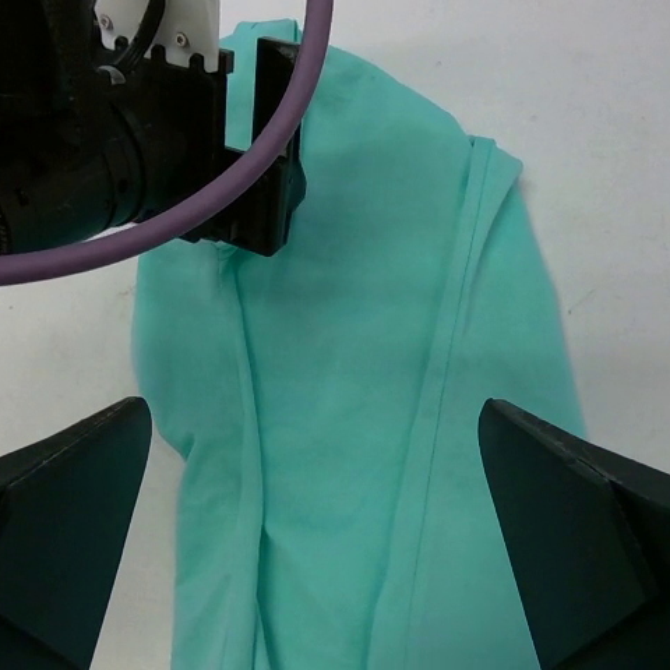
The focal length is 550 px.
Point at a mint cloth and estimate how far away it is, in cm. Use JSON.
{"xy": [318, 377], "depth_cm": 35.4}
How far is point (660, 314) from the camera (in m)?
0.315
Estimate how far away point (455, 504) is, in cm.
31.1
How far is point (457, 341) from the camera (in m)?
0.333
